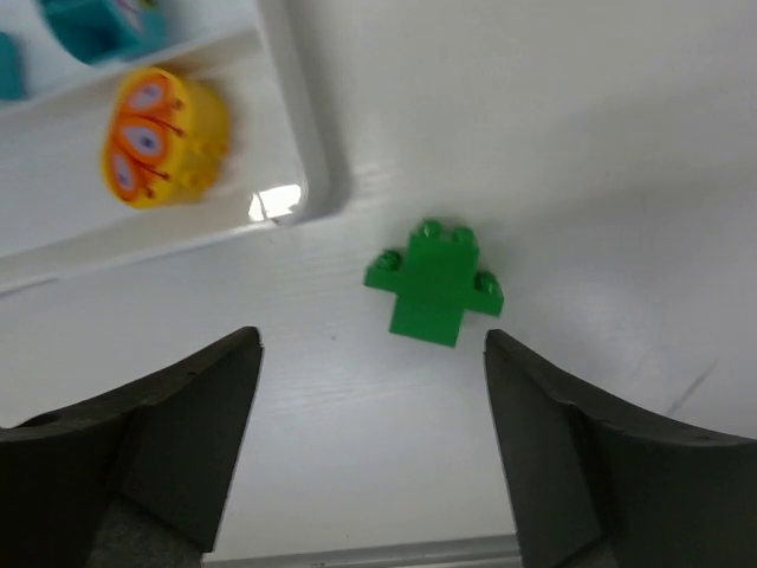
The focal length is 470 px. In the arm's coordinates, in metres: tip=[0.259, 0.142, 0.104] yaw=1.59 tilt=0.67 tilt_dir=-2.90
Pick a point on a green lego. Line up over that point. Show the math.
Green lego: at (438, 283)
Where the gripper would land: (402, 292)
Offset right in the image: about 0.016 m
Offset up in the image: about 0.005 m
Image right, in the arm's axes = (cos(yaw), sin(yaw)) = (cos(1.59), sin(1.59)) = (-0.019, 1.000)
Image up, in the arm's axes = (-sin(yaw), cos(yaw)) = (-1.000, -0.019)
Move = offset right * image right + offset up * image up = 0.016 * (-0.019, 1.000) + 0.005 * (-1.000, -0.019) = (-0.005, 0.016) m
Goal = tip + move = (0.259, 0.142) + (-0.005, 0.016) = (0.254, 0.158) m
Length of the move = sqrt((-0.005)^2 + 0.016^2) = 0.017 m
Already lined up (within 0.02 m)? 0.017 < 0.02, so yes
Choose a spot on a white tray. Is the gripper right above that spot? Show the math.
White tray: at (64, 227)
Where the gripper would land: (402, 292)
Offset right in the image: about -0.195 m
Offset up in the image: about 0.023 m
Image right, in the arm's axes = (cos(yaw), sin(yaw)) = (cos(1.59), sin(1.59)) = (-0.019, 1.000)
Image up, in the arm's axes = (-sin(yaw), cos(yaw)) = (-1.000, -0.019)
Move = offset right * image right + offset up * image up = -0.195 * (-0.019, 1.000) + 0.023 * (-1.000, -0.019) = (-0.019, -0.195) m
Goal = tip + move = (0.259, 0.142) + (-0.019, -0.195) = (0.240, -0.053) m
Length of the move = sqrt((-0.019)^2 + (-0.195)^2) = 0.196 m
Lined up (within 0.02 m)? 0.196 >= 0.02, so no
